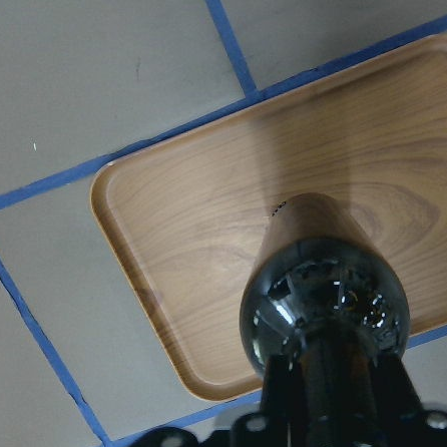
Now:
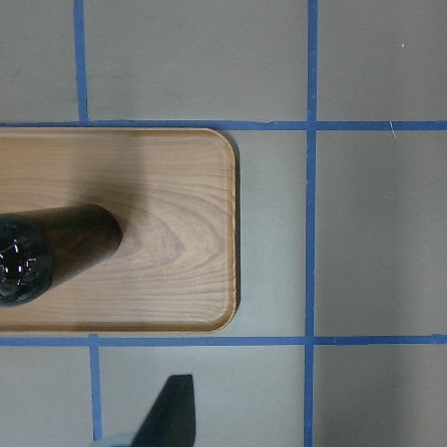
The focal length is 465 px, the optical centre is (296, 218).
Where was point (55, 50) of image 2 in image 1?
[179, 10]
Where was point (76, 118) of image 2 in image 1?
[241, 95]
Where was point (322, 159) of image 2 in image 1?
out of view
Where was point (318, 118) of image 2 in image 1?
out of view
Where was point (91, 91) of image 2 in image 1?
[248, 49]
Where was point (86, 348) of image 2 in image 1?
hidden
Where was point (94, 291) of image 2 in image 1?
hidden
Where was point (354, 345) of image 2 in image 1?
out of view
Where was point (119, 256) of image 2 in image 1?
hidden
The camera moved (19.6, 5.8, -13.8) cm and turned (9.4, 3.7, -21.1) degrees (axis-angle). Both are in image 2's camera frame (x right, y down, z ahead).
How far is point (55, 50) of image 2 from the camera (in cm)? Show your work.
In image 1: (179, 10)
Lens distortion: small
Without the rotation = (179, 10) rotated by (-9.4, -3.7, 21.1) degrees = (221, 61)
Shift in x = 221 − 55 = 166 px
Pixels from centre = 221 − 296 = -75 px
Depth = (focal length × move right − pixels from centre × move ahead) / shift = (465 × 19.6 − (-75) × (-13.8)) / 166 = (9114 − 1035) / 166 = 8079 / 166 = 48.7 cm
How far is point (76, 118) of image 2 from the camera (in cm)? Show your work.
In image 1: (241, 95)
Lens distortion: small
Without the rotation = (241, 95) rotated by (-9.4, -3.7, 21.1) degrees = (246, 155)
Shift in x = 246 − 76 = 170 px
Pixels from centre = 246 − 296 = -50 px
Depth = (focal length × move right − pixels from centre × move ahead) / shift = (465 × 19.6 − (-50) × (-13.8)) / 170 = (9114 − 690) / 170 = 8424 / 170 = 49.6 cm
